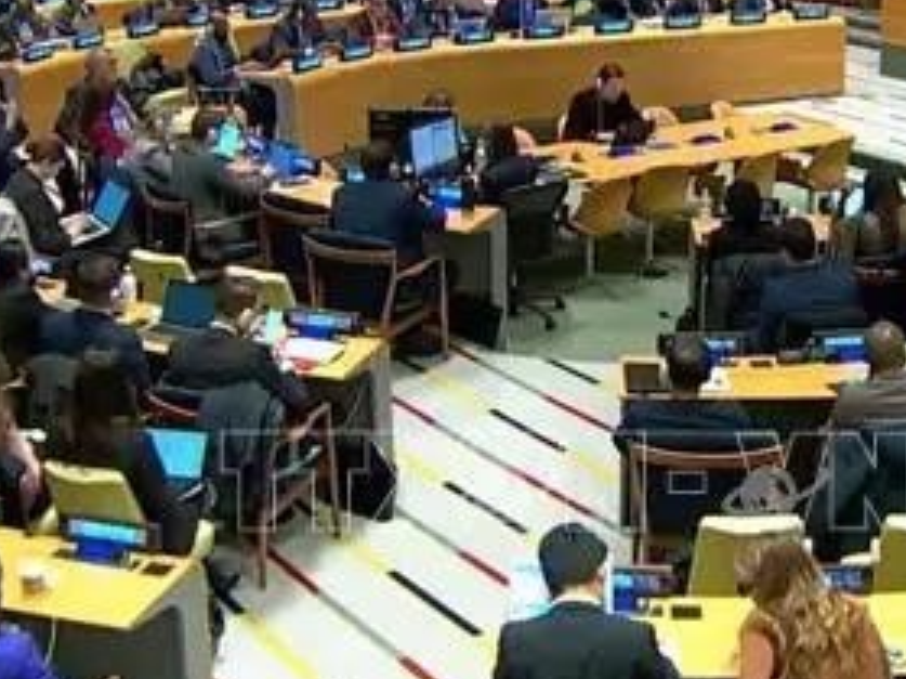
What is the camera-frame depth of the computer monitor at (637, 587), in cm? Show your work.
Edge pixels: (607, 590), (675, 589)
Actual size parallel to the image plane ≈ 22.6 cm
Size in the image = √((675 − 607)² + (590 − 589)²) = 68 px
Focal length ≈ 2120 px
Distance = focal length × actual size ÷ size in the image = 2120 × 22.6 ÷ 68 = 704.6 cm
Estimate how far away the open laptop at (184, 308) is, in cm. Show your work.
Edge pixels: (161, 304), (216, 304)
Actual size parallel to the image plane ≈ 25.4 cm
Size in the image = 216 − 161 = 55 px
Distance = focal length × actual size ÷ size in the image = 2120 × 25.4 ÷ 55 = 979.1 cm
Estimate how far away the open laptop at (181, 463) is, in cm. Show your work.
Edge pixels: (183, 429), (184, 492)
Actual size parallel to the image plane ≈ 25.1 cm
Size in the image = √((184 − 183)² + (492 − 429)²) = 63 px
Distance = focal length × actual size ÷ size in the image = 2120 × 25.1 ÷ 63 = 844.6 cm
